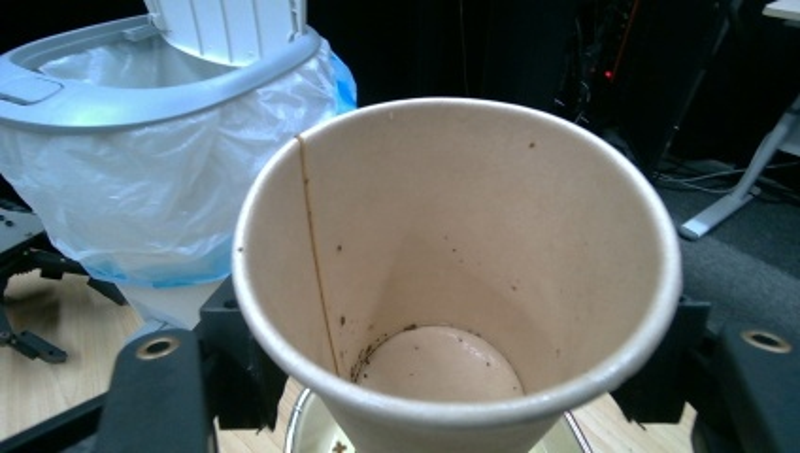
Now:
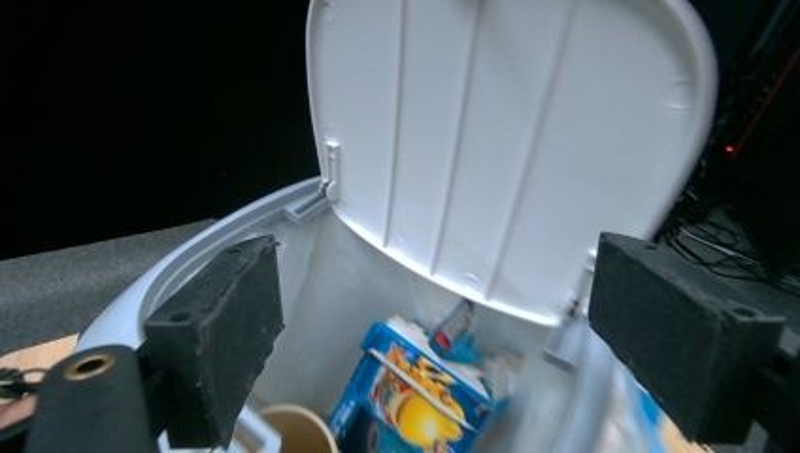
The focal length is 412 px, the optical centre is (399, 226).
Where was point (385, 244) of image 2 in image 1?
[202, 53]
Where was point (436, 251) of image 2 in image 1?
[227, 42]
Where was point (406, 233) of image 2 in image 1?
[211, 38]
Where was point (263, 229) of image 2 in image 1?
[108, 45]
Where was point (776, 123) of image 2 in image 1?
[636, 44]
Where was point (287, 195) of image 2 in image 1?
[122, 23]
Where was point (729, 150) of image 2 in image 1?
[608, 75]
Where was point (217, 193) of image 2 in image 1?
hidden
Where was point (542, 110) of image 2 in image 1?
out of view
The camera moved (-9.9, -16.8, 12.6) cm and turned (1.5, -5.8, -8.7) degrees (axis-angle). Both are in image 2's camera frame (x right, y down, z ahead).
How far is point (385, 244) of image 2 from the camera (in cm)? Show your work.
In image 1: (202, 53)
Lens distortion: small
Corrected for the turn = (202, 53) rotated by (-1.5, 5.8, 8.7) degrees = (278, 49)
Parallax in y = 49 - 244 = -195 px
Pixels from centre = 49 - 226 = -177 px
Depth = (focal length × move down - pixels from centre × move ahead) / parallax = (412 × (-16.8) - (-177) × 12.6) / (-195) = (-6921.6 - (-2230.2)) / (-195) = -4691.4 / (-195) = 24.1 cm
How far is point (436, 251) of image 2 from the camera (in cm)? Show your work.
In image 1: (227, 42)
Lens distortion: small
Corrected for the turn = (227, 42) rotated by (-1.5, 5.8, 8.7) degrees = (303, 41)
Parallax in y = 41 - 251 = -210 px
Pixels from centre = 41 - 226 = -185 px
Depth = (focal length × move down - pixels from centre × move ahead) / parallax = (412 × (-16.8) - (-185) × 12.6) / (-210) = (-6921.6 - (-2331)) / (-210) = -4590.6 / (-210) = 21.9 cm
